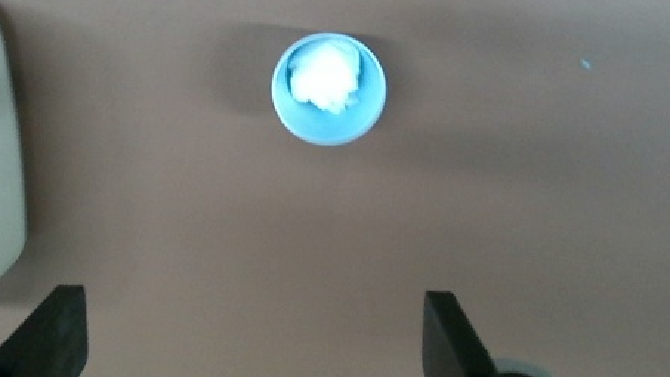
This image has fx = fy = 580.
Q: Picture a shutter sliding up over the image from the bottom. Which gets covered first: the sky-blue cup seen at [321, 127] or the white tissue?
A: The sky-blue cup.
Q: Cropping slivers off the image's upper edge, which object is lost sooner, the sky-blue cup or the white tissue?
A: The white tissue.
